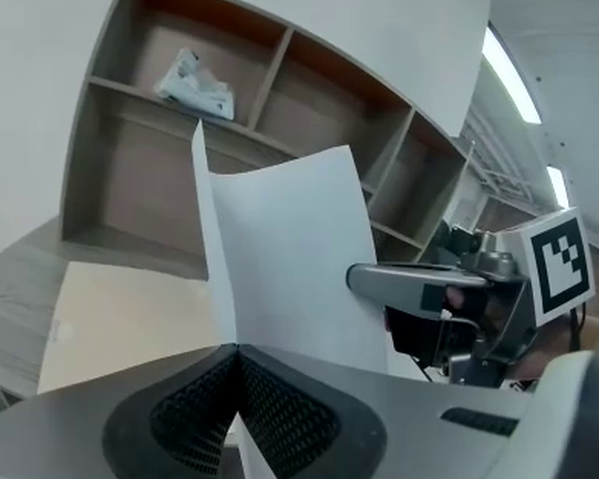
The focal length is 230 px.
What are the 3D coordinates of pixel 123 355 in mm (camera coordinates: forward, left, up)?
(232, 224, -163)

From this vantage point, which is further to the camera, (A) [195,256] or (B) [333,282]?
(A) [195,256]

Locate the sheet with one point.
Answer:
[281, 267]

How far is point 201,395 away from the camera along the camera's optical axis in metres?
0.07

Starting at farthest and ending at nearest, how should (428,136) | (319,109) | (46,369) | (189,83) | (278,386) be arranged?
(428,136) → (319,109) → (189,83) → (46,369) → (278,386)

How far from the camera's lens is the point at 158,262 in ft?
1.49

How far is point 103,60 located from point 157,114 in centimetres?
15.9

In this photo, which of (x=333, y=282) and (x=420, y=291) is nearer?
(x=420, y=291)

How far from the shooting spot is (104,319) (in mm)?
255

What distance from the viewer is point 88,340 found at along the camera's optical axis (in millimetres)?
212

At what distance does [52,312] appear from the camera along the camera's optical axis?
20.2 centimetres

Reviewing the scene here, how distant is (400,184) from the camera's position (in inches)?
27.61

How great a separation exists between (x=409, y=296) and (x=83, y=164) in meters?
0.57

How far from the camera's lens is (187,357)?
0.285ft

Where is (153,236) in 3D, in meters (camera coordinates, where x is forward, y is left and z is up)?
(0.515, 0.371, 0.006)

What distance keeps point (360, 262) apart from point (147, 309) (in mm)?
340

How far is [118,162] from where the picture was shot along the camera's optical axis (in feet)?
1.35

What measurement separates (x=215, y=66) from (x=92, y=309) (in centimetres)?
54.1
